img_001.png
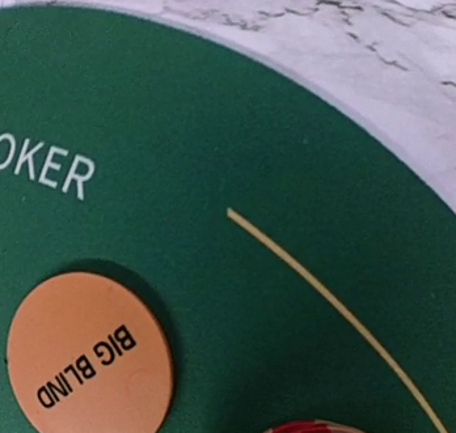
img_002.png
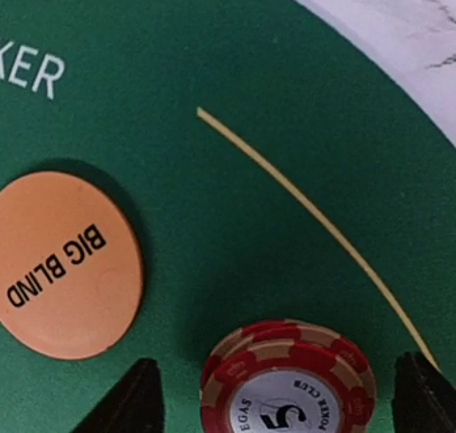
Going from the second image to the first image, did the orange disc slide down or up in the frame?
down
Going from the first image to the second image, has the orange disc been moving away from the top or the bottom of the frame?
the bottom
